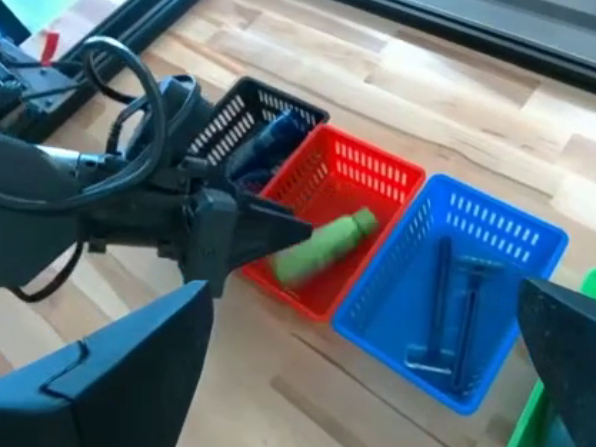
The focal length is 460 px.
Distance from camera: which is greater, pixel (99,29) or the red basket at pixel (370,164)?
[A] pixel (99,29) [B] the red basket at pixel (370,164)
A
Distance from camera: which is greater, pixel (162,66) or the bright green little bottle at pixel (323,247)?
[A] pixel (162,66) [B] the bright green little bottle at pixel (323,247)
A
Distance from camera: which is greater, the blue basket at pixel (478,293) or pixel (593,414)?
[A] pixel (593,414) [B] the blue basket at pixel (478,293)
B
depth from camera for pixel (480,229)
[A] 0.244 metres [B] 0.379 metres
B
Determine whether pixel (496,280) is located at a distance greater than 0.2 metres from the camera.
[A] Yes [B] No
A
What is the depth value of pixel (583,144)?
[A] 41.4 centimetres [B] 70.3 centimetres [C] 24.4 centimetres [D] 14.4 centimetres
A
